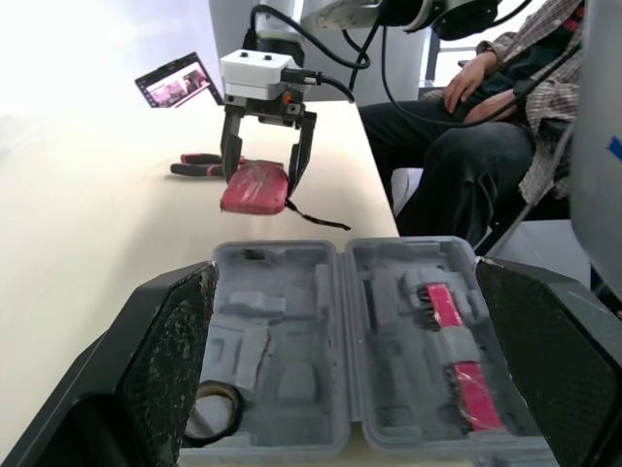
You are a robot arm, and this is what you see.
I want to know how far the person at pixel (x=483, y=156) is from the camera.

755 mm

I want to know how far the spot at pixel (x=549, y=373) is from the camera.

71 mm

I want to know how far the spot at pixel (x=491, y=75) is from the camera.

1041 mm

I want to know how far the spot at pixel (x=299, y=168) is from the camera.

367 mm

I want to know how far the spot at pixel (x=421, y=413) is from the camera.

239 mm

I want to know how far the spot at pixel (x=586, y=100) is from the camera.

232 mm

